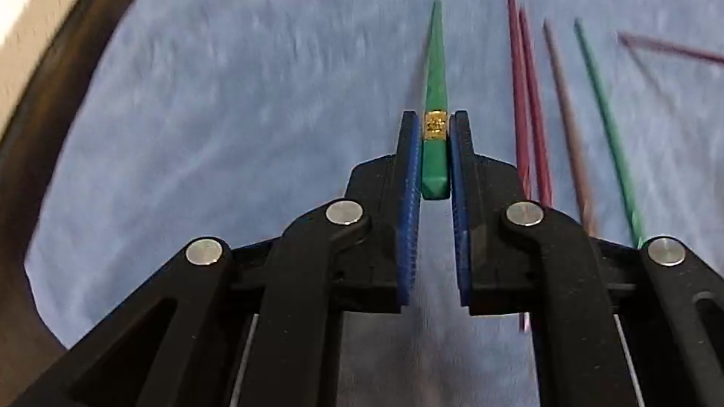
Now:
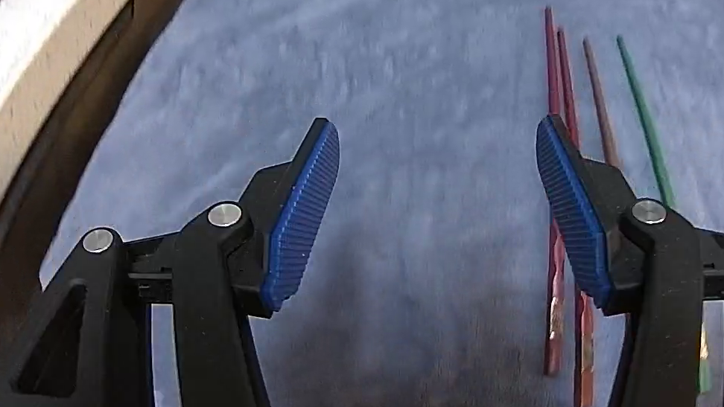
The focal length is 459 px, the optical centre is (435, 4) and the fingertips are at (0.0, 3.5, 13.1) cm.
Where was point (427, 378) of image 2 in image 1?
[418, 339]
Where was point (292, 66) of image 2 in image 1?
[266, 42]
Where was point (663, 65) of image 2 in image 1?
[617, 48]
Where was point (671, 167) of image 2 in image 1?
[624, 144]
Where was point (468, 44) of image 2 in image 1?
[436, 22]
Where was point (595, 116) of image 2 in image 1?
[555, 94]
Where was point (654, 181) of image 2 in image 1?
[610, 157]
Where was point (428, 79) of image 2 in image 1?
[400, 56]
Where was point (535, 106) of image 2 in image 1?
[500, 83]
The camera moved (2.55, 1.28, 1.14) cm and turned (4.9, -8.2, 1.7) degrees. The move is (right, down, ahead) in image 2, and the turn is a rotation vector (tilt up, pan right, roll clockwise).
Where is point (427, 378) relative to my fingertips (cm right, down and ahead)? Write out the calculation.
Same point in image 1: (418, 339)
Lens distortion: large, but it has little effect on this depth
Corrected for the turn = (418, 339) rotated by (-4.9, 8.2, -1.7) degrees = (496, 405)
Disparity in x = 496 - 427 = 69 px
Pixels from centre = 496 - 435 = 61 px
Depth = (focal length · move right - pixels from centre · move ahead) / disparity = (459 · 2.55 - 61 · 1.14) / 69 = (1170.45 - 69.54) / 69 = 1100.91 / 69 = 16.0 cm
Right of the camera ≈ -0.3 cm
Down from the camera ≈ 17.3 cm
From the fingertips = (right, down, depth) - fingertips = (-0.3, 17.3, 16.0) - (0.0, 3.5, 13.1) = (-0.3, 13.8, 2.9) cm
Is that point where the fingertips would close? no
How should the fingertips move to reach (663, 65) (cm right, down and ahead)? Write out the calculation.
Same point in image 1: (617, 48)
Lens distortion: too large to triangulate
Estimated depth ≈ 28.8 cm
Right of the camera ≈ 15.8 cm
Down from the camera ≈ 4.3 cm
From the fingertips = (right, down, depth) - fingertips = (15.8, 4.3, 28.8) - (0.0, 3.5, 13.1) = (15.8, 0.8, 15.7) cm
Is that point where the fingertips would close? no
